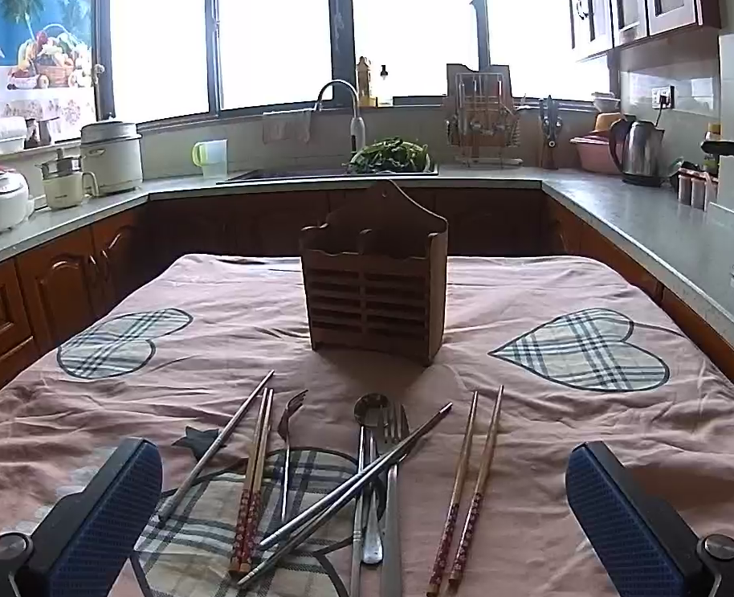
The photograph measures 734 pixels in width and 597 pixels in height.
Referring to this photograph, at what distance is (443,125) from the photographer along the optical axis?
2022 mm

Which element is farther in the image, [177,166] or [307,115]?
[177,166]

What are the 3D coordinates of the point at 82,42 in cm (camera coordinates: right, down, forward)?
(-150.9, -136.3, 205.8)

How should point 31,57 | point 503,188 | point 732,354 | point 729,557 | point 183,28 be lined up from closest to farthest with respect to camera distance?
point 729,557 < point 732,354 < point 503,188 < point 31,57 < point 183,28

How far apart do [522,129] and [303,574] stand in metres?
1.906

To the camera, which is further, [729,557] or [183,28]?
[183,28]

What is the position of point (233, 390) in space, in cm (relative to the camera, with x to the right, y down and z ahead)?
(-13.4, 9.2, 48.0)

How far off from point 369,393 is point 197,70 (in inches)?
93.27

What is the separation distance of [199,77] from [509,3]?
1.591m

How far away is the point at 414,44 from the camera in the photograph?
83.19 inches

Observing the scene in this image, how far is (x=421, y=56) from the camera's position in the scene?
2128 millimetres

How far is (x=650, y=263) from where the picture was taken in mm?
690

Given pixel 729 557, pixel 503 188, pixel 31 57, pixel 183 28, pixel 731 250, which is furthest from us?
pixel 183 28

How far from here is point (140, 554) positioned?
271 mm

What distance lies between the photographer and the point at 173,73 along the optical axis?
7.502 ft

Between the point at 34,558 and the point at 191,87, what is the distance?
104.52 inches

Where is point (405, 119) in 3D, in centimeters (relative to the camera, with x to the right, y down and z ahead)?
(16.6, -77.1, 203.7)

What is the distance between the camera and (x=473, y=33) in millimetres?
2056

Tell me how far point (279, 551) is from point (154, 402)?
231 mm

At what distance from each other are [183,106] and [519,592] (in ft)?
8.621

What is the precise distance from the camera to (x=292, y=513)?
321 mm

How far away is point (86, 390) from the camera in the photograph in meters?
0.469

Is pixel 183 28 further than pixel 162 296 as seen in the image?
Yes
